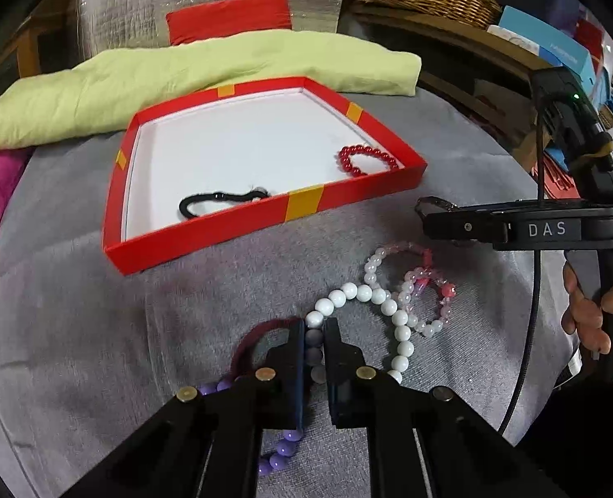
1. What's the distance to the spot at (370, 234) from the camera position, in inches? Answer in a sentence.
Looking through the camera, the spot at (370, 234) is about 7.1 inches away.
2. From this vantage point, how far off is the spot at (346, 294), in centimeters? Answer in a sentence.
From the lens, the spot at (346, 294) is about 14.3 centimeters away.
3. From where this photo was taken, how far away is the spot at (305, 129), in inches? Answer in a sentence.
The distance between the lens and the spot at (305, 129) is 10.4 inches.
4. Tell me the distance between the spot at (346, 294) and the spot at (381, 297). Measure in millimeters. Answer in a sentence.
Taking depth into account, the spot at (346, 294) and the spot at (381, 297) are 22 millimeters apart.
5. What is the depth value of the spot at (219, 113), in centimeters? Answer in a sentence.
The camera is separated from the spot at (219, 113) by 28.5 centimeters.
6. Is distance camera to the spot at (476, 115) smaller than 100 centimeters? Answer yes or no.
Yes.
